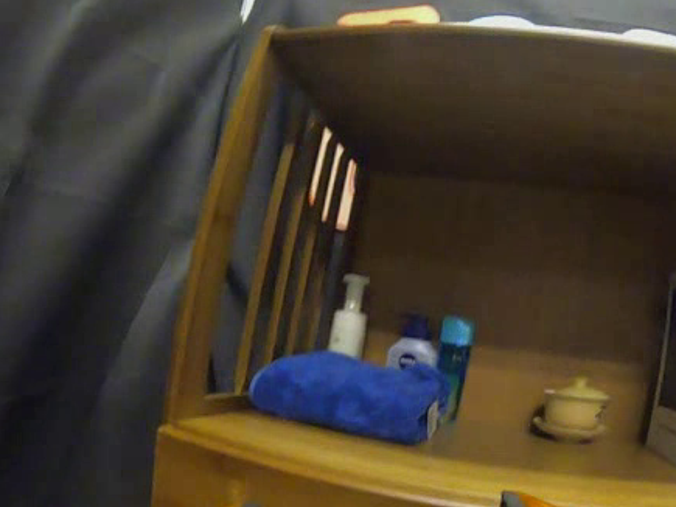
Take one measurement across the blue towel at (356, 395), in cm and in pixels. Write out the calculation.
Physical size ≈ 17.5 cm
Edge pixels: (251, 381), (438, 407)
Apparent size = √((438 - 251)² + (407 - 381)²) = 189 px
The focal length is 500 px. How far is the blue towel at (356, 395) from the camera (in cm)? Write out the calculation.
Depth = focal length × physical size / apparent size = 500 × 17.5 / 189 = 46.3 cm
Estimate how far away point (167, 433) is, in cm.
33.6
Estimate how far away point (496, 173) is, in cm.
64.8
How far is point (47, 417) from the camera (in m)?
0.631
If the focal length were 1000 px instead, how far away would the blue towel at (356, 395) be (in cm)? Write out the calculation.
Depth = focal length × physical size / apparent size = 1000 × 17.5 / 189 = 92.6 cm
